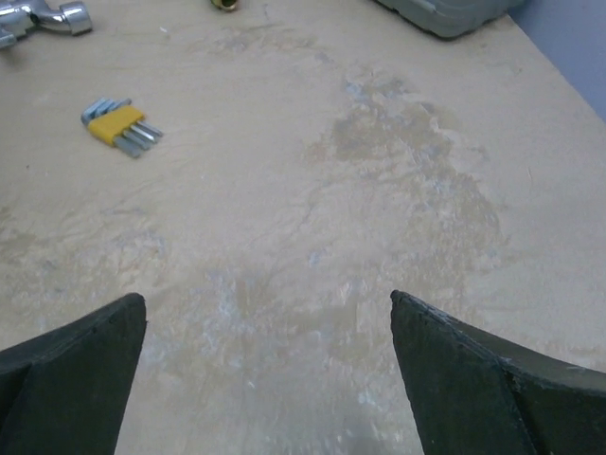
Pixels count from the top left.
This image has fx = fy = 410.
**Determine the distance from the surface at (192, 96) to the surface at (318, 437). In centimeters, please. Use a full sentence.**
A straight line from the surface at (192, 96) to the surface at (318, 437) would be 23.7cm long.

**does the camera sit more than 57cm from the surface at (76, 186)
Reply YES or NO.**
NO.

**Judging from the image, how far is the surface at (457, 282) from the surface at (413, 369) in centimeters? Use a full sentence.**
The surface at (457, 282) and the surface at (413, 369) are 10.9cm apart.

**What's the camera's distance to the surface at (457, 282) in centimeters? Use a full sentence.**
The estimated depth of the surface at (457, 282) from the camera is 22.3cm.

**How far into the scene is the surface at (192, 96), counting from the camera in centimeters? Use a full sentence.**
The distance from the camera to the surface at (192, 96) is 29.5cm.

